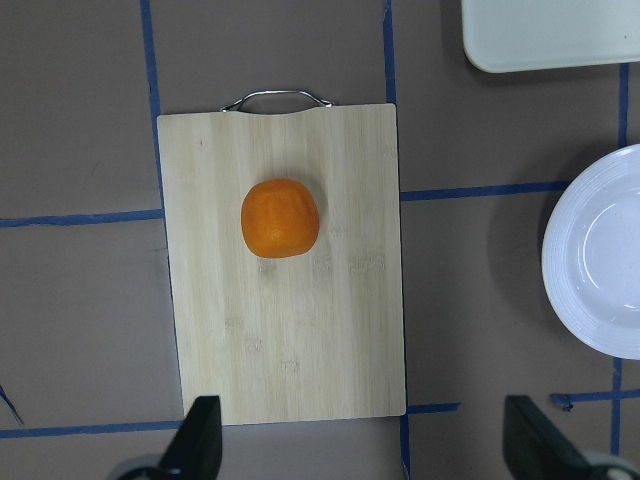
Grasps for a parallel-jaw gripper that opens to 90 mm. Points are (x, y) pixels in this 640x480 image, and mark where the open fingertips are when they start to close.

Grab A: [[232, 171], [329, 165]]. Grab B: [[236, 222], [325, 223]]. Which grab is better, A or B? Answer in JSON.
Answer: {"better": "B", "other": "misses"}

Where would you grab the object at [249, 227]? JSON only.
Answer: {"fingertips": [[232, 218], [329, 218]]}

